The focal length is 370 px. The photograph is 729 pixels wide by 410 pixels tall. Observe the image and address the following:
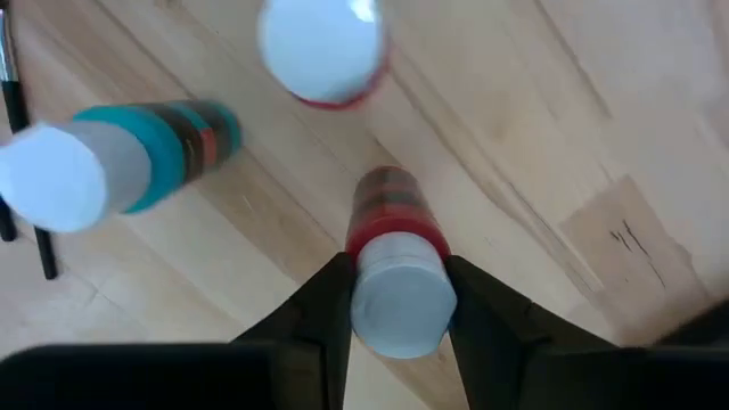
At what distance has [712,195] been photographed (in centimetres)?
19.8

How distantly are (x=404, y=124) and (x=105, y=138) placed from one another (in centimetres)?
12.6

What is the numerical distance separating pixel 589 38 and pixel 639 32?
0.077 feet

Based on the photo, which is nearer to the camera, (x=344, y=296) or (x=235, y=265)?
(x=344, y=296)

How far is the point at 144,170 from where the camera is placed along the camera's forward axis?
10.5 centimetres

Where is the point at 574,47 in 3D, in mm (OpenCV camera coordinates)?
(99, -76, 174)

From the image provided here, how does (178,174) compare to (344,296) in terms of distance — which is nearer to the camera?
(344,296)

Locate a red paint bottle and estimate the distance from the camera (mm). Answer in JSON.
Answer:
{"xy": [387, 216], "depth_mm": 106}

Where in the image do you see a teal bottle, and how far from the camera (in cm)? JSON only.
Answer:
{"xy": [114, 154], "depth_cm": 9.5}

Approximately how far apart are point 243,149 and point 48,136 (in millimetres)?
101

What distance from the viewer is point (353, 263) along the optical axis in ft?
0.322

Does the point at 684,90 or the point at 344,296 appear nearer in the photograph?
the point at 344,296

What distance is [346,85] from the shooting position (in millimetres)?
84

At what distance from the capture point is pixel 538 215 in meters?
0.200

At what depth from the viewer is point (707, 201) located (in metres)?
0.199

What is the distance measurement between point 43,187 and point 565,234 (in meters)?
0.222

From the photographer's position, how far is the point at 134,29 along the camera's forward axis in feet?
0.551

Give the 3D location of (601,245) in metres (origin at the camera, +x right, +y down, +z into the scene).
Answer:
(0.133, 0.022, 0.206)

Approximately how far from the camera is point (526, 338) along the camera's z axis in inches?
2.38
